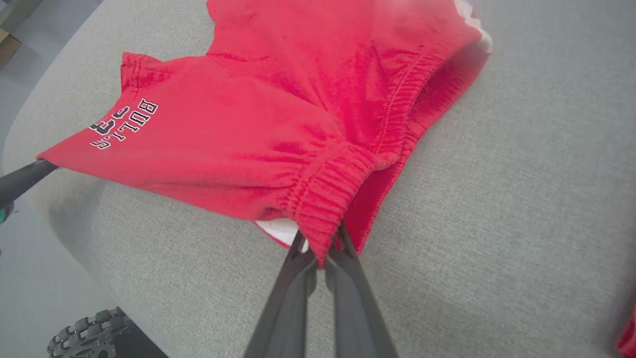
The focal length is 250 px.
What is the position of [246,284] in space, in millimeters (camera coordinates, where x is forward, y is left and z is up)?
(167, 47, -74)

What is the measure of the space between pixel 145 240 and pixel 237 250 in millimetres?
93

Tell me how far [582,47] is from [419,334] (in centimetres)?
24.5

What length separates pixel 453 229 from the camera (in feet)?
0.475

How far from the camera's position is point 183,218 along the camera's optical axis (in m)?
0.199

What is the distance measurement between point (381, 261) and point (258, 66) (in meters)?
0.174

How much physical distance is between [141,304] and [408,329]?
202 millimetres

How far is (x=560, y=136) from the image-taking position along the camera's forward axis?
149mm

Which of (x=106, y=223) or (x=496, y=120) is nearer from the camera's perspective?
(x=496, y=120)

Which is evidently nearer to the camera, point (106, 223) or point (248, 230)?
point (248, 230)

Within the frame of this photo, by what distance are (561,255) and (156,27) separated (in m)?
0.466

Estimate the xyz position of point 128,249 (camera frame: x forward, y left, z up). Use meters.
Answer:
(0.209, 0.163, -0.063)

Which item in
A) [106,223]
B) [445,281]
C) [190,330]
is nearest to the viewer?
[445,281]

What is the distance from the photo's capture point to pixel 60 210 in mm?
251

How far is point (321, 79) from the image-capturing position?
17.8 centimetres

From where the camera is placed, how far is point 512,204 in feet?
0.465

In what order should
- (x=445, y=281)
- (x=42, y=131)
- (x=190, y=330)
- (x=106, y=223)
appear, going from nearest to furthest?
(x=445, y=281) < (x=190, y=330) < (x=106, y=223) < (x=42, y=131)

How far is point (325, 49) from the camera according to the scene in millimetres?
184

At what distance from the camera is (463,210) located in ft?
0.482

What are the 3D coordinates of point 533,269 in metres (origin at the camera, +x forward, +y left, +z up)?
(0.128, -0.119, -0.050)

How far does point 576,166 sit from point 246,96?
0.725 ft

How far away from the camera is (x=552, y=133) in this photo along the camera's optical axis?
0.152 m

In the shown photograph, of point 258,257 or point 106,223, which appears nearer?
point 258,257
